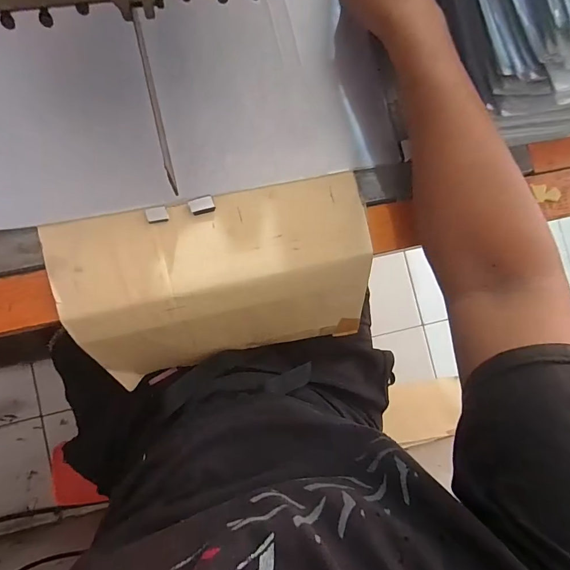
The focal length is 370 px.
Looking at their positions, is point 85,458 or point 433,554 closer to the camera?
point 433,554

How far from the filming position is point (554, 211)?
16.41 inches

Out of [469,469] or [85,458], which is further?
[85,458]

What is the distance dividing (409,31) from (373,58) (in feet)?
0.33

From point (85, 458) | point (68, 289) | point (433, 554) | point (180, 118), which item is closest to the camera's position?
point (433, 554)

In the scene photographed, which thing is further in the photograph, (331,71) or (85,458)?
(85,458)

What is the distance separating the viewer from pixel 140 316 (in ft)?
1.16

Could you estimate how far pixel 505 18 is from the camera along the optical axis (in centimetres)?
34.3

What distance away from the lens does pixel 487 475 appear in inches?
9.05

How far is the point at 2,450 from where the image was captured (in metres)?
1.03

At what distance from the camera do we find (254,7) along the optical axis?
0.40 m

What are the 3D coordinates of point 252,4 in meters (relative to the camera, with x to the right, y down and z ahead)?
(-0.034, -0.284, 0.404)

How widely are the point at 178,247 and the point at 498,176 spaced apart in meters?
0.28

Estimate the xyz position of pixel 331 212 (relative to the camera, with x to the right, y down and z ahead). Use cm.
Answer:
(4.7, -7.0, 38.0)

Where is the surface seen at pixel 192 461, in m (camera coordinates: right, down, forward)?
(-0.085, 0.162, 0.325)

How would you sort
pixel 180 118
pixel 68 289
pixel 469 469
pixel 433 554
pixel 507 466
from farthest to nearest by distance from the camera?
pixel 180 118 → pixel 68 289 → pixel 469 469 → pixel 507 466 → pixel 433 554

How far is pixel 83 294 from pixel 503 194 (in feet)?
1.22

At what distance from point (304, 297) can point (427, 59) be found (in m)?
0.24

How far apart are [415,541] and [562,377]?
13.4 centimetres

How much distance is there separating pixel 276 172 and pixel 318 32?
6.43 inches

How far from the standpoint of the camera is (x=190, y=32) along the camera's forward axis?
0.39m

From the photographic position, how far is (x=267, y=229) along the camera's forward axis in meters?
0.37

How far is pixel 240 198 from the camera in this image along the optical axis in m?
0.37
